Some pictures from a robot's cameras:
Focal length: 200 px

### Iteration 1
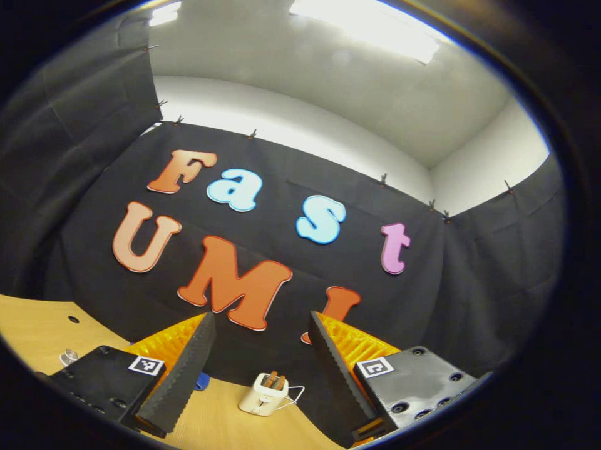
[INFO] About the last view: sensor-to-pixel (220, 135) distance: 997mm.
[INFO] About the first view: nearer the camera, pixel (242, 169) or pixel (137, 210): Pixel (137, 210).

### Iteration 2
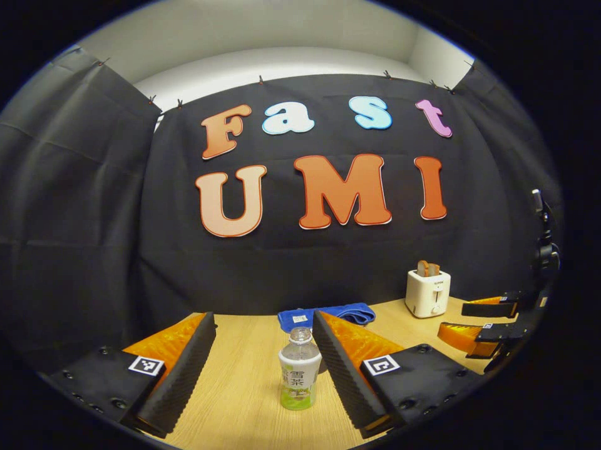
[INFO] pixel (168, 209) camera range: 759mm.
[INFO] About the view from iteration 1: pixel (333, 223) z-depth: 860mm.
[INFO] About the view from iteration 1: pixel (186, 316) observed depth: 560mm.
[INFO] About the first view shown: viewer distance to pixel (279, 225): 808mm.
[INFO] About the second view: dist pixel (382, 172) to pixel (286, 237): 479mm.
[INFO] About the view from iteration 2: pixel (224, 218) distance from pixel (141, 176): 597mm.
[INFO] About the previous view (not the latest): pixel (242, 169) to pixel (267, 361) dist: 939mm.
